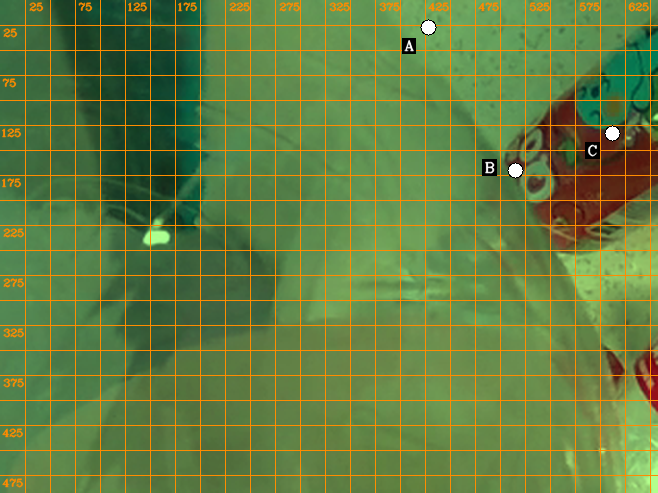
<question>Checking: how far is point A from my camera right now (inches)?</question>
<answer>approximately 18.8 inches</answer>
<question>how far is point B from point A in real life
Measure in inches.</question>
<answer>approximately 7.1 inches</answer>
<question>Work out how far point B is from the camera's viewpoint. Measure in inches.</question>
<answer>approximately 12.8 inches</answer>
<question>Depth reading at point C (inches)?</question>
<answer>approximately 11.2 inches</answer>
